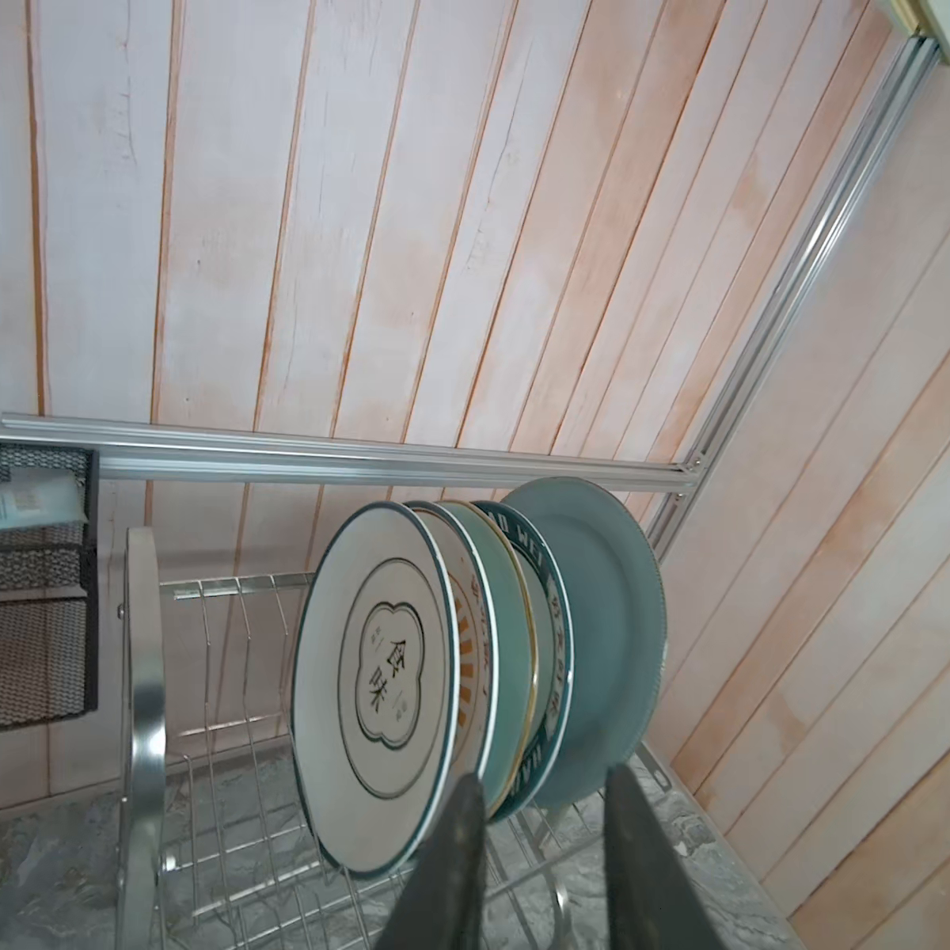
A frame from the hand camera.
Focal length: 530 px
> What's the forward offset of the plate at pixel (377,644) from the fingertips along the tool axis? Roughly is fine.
21 cm.
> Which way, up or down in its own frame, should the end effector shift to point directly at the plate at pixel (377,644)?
Down.
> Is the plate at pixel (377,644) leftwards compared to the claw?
Yes.
